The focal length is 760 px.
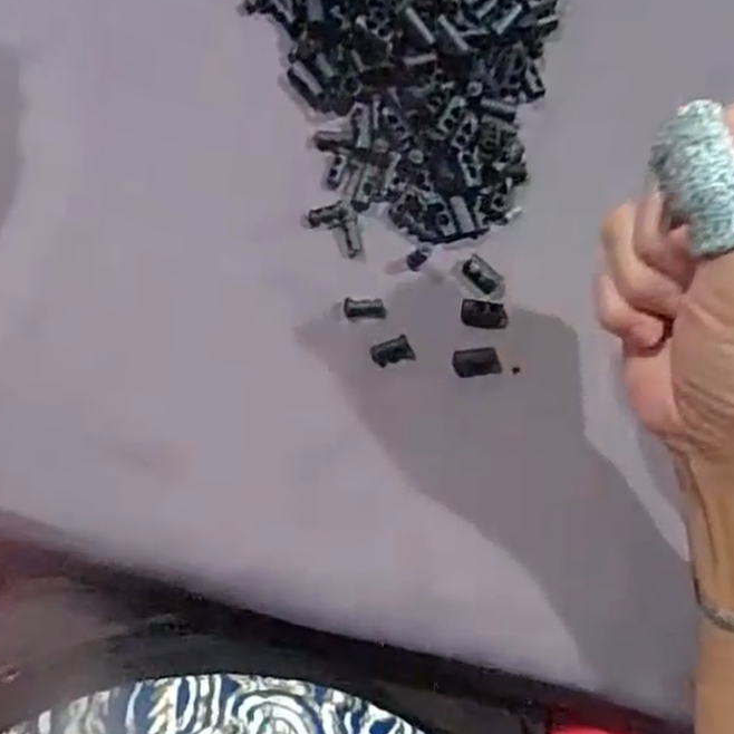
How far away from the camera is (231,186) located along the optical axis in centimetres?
33.6

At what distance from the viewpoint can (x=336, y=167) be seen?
35.0 centimetres

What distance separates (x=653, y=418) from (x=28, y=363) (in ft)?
0.82

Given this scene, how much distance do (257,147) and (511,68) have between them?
12.5cm

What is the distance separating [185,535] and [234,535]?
0.80 inches

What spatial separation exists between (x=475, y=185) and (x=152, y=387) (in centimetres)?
17.0

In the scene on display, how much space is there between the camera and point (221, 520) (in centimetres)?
30.9

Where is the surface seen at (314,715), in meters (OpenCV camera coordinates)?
(-0.023, 0.151, 0.310)

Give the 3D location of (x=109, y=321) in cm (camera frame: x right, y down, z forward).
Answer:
(-10.8, -1.8, 31.3)

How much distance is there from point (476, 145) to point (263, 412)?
0.15 metres

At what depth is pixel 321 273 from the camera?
1.113ft

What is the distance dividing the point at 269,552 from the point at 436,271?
147 millimetres

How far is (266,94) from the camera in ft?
1.15

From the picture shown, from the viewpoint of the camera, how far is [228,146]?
0.34 meters

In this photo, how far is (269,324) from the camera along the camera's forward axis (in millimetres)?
327

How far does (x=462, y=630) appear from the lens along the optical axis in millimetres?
321

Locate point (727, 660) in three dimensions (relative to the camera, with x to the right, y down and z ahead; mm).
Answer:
(146, 120, 306)

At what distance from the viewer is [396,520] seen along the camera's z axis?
0.32 m
